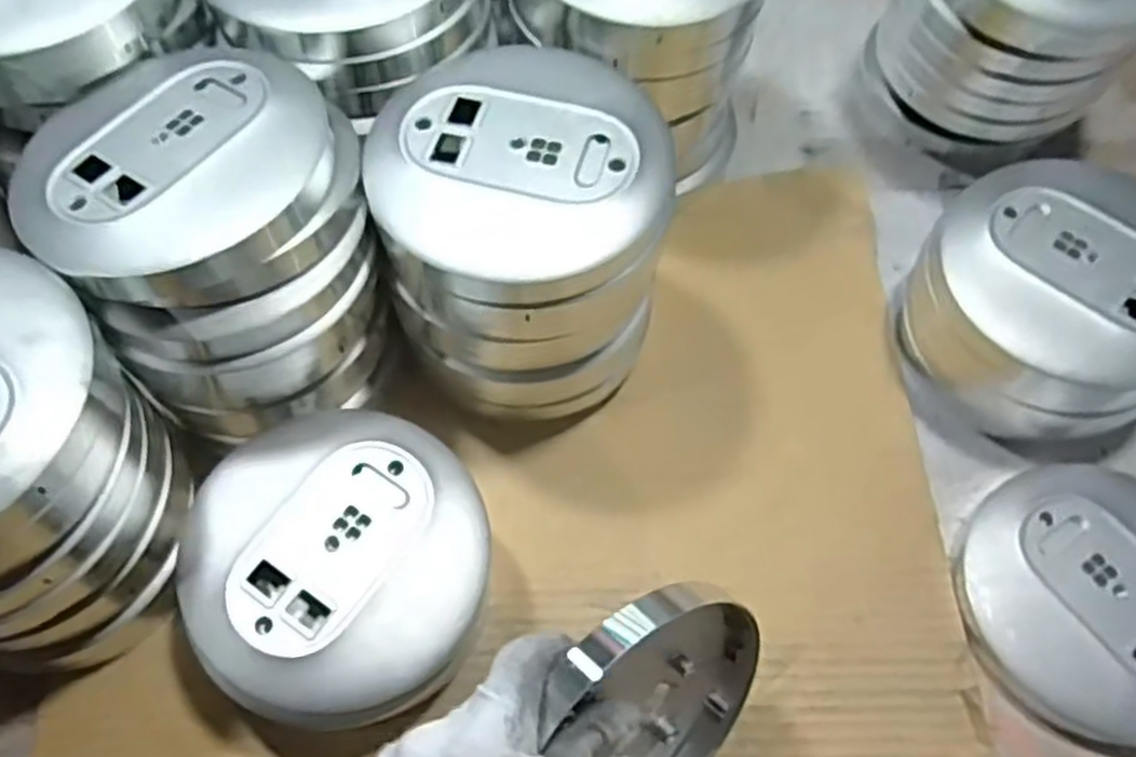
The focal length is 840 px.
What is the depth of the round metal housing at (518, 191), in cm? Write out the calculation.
Opposite edges: (362, 171), (675, 171)
Physical size: about 14.3 cm
Size in the image = 675 - 362 = 313 px
Distance = focal length * physical size / size in the image = 840 * 14.3 / 313 = 38.4 cm
